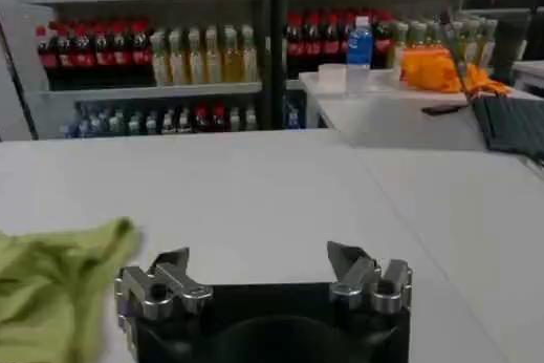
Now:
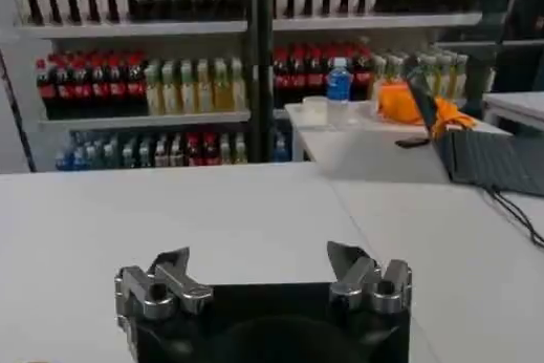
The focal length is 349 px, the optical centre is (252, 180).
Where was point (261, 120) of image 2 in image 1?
[273, 92]
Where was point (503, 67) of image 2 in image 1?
[534, 35]
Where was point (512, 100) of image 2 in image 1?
out of view
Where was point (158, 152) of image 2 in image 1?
[166, 125]
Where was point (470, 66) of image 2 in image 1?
[498, 33]
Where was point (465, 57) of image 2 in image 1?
[495, 22]
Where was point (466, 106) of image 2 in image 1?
[494, 74]
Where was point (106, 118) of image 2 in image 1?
[111, 88]
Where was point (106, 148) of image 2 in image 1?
[111, 121]
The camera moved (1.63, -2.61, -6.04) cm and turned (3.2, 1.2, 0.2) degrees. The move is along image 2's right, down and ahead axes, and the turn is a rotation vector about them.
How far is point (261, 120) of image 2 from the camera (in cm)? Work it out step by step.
Same point in image 1: (273, 92)
Lens distortion: small
Corrected for the turn = (273, 92) rotated by (-3.2, -1.2, -0.2) degrees = (265, 112)
Parallax in y = 112 - 120 = -8 px, too small to triangulate
Estimated depth ≈ 141.6 cm
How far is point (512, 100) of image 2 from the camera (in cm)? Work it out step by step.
Same point in image 1: out of view, so can't triangulate
Estimated depth ≈ 133.9 cm
